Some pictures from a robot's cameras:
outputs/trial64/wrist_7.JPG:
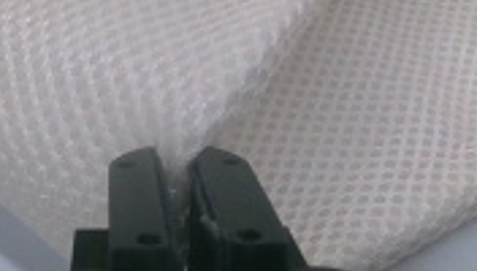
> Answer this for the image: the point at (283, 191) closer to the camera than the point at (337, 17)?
Yep
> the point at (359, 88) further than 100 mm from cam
Yep
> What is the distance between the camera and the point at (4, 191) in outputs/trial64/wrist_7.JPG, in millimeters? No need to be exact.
It's about 136 mm away.
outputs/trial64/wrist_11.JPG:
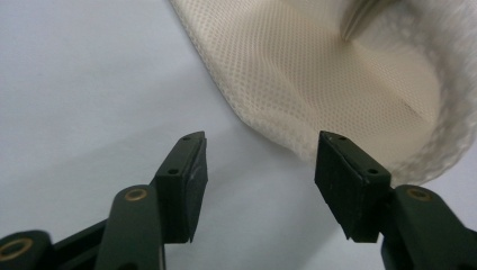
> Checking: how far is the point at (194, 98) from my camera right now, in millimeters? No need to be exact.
About 163 mm.
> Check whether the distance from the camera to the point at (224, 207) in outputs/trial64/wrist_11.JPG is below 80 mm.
Nope
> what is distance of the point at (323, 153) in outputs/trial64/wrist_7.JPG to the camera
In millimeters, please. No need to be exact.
It's 176 mm away.
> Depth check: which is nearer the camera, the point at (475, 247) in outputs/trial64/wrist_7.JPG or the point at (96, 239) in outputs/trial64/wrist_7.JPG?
It's the point at (96, 239) in outputs/trial64/wrist_7.JPG.
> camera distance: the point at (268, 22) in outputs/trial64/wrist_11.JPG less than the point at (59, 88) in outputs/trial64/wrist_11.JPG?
Nope
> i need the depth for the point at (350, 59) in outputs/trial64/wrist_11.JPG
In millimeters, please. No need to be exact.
The point at (350, 59) in outputs/trial64/wrist_11.JPG sits about 193 mm away.
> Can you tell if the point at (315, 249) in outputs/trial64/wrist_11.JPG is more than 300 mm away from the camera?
Nope
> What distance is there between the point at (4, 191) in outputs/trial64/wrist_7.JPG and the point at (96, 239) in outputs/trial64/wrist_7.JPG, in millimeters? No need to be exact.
Around 62 mm, point to point.
